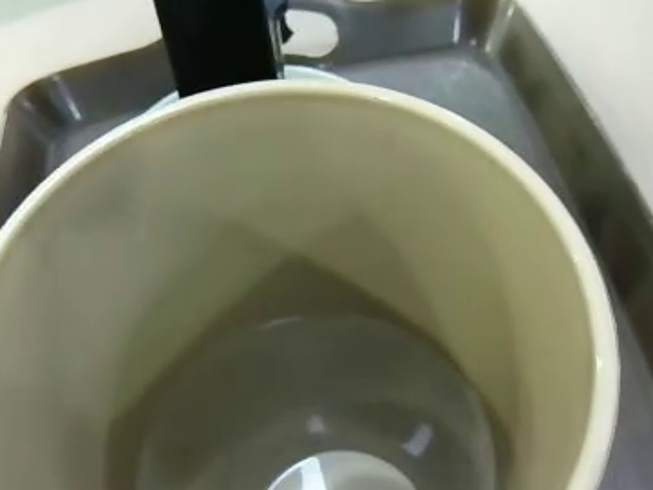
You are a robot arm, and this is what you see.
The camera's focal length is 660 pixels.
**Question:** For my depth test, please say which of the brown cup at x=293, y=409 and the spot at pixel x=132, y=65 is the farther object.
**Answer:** spot at pixel x=132, y=65

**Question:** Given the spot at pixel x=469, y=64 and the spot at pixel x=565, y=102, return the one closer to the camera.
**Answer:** spot at pixel x=565, y=102

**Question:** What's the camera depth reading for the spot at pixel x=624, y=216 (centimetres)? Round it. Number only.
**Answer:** 26

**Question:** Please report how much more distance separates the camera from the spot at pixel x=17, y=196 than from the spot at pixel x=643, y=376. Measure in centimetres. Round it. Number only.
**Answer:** 7

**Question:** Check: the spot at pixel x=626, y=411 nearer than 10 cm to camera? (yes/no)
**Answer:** No.

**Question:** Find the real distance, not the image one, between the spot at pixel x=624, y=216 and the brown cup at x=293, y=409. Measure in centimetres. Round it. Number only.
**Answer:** 18

